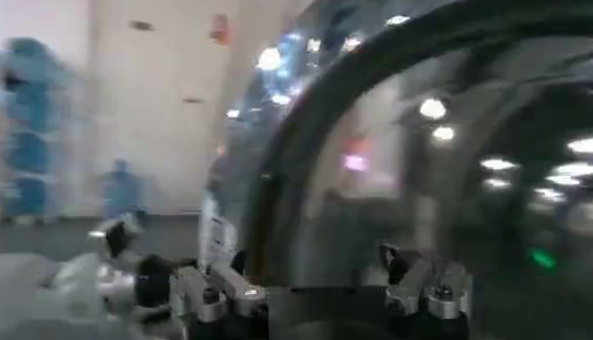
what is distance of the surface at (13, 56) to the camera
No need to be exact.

The camera is 2.1 metres from the surface at (13, 56).

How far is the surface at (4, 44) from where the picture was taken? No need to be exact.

Looks like 2.1 metres.

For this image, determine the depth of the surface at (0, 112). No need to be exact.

It's roughly 2.0 metres from the lens.

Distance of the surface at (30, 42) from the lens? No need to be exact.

Close to 2.1 metres.

